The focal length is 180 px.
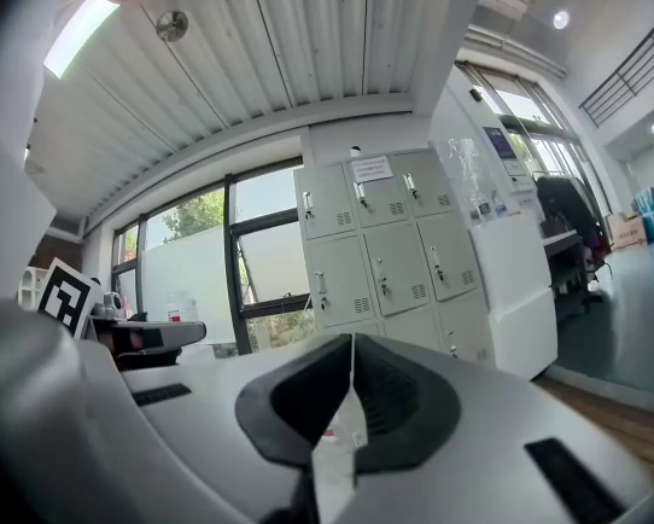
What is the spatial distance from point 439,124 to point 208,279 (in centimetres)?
295.6

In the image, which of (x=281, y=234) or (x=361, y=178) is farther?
(x=281, y=234)

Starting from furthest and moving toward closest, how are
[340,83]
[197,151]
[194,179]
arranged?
[194,179], [197,151], [340,83]

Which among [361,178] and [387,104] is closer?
[361,178]

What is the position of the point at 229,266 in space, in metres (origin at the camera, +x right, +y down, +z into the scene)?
(-0.965, 0.052, 1.745)

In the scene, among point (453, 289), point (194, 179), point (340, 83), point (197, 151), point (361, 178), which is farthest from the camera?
point (194, 179)

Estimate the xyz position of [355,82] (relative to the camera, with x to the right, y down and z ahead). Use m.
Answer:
(0.218, -1.707, 1.265)

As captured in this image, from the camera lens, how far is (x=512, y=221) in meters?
0.73

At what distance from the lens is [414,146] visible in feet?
4.53

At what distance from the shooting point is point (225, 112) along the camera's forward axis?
1382mm

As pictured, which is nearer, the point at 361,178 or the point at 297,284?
the point at 361,178

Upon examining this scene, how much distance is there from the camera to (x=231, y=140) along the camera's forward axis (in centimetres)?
155.1

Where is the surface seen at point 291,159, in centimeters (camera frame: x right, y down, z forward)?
(-42.2, -112.8, 186.3)

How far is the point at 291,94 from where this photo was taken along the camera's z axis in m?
1.33

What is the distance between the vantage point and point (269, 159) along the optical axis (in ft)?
6.01

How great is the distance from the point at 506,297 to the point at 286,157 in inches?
89.21

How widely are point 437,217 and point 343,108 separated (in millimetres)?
1445

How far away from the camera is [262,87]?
1207 mm

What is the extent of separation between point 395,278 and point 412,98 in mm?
1890

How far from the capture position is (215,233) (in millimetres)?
1889

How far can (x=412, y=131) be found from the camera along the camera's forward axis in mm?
1405

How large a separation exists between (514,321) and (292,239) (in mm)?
1825

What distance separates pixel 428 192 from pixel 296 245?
127.2 centimetres
